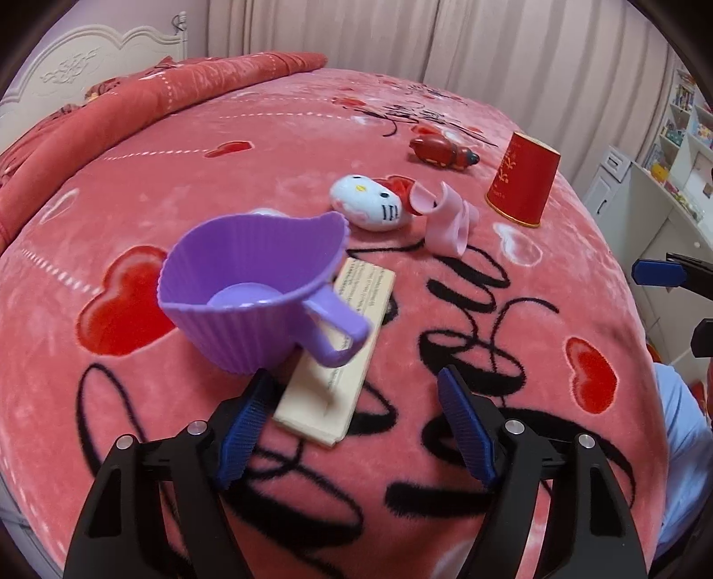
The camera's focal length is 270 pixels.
deeper object, the flat beige cardboard box at column 325, row 395 vs the surface at column 238, row 166: The surface at column 238, row 166.
d(the surface at column 146, row 190, the surface at column 493, row 308): 32.8 cm.
range to the pink heart-print bed blanket at column 535, row 401: 11.8 cm.
the flat beige cardboard box at column 325, row 395–the purple ribbed silicone cup at column 250, row 285 distance: 6.6 cm.
which farther the surface at column 517, row 380 vs the surface at column 585, row 315: The surface at column 585, row 315.
depth reading for the purple ribbed silicone cup at column 250, row 285: 12.9 cm.
point-to-point distance the pink heart-print bed blanket at column 535, row 401–the surface at column 238, row 166: 31.3 cm.
